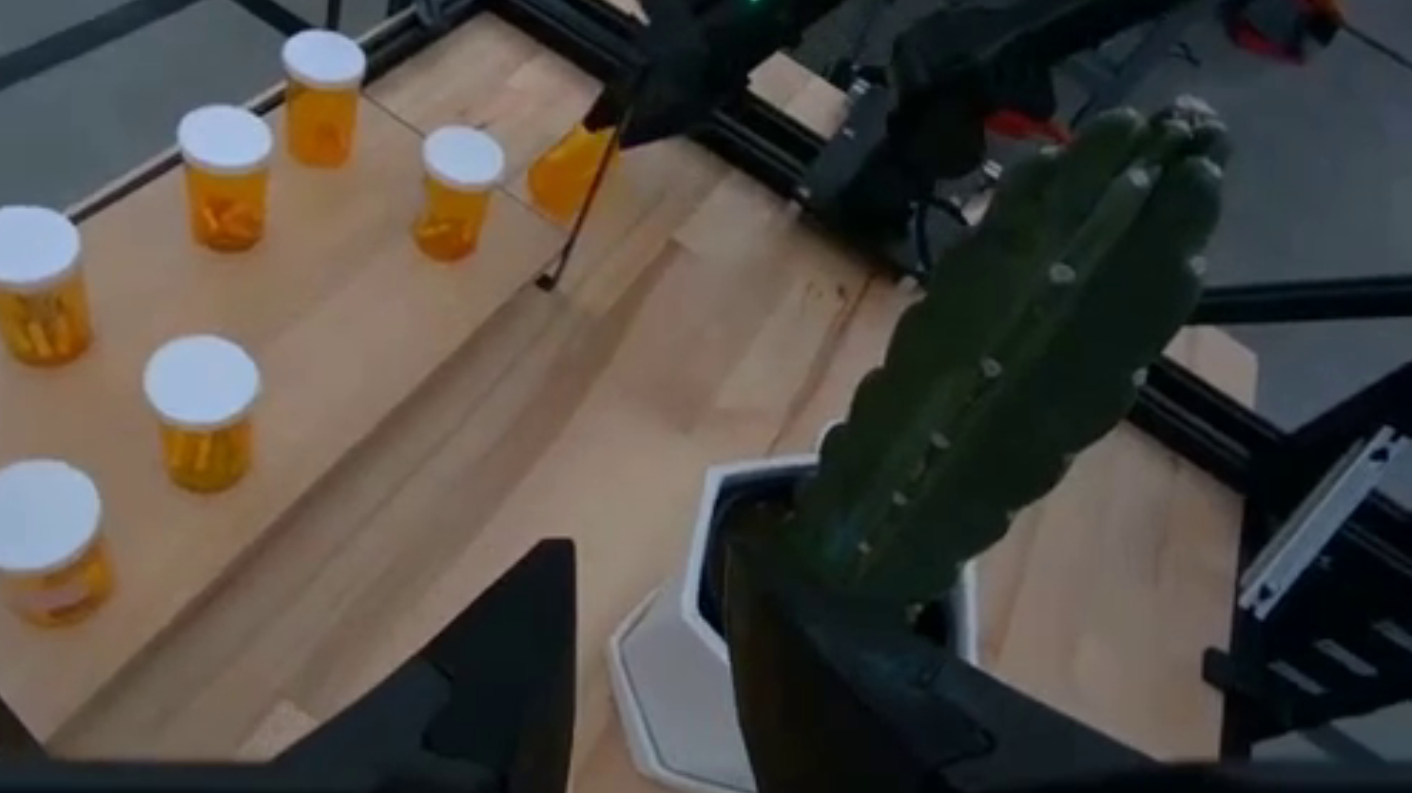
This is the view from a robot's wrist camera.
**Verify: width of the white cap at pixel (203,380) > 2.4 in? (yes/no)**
No

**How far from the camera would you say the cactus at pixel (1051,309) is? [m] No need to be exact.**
0.24

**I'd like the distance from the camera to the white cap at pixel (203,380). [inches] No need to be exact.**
15

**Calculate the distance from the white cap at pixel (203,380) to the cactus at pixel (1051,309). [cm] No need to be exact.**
32

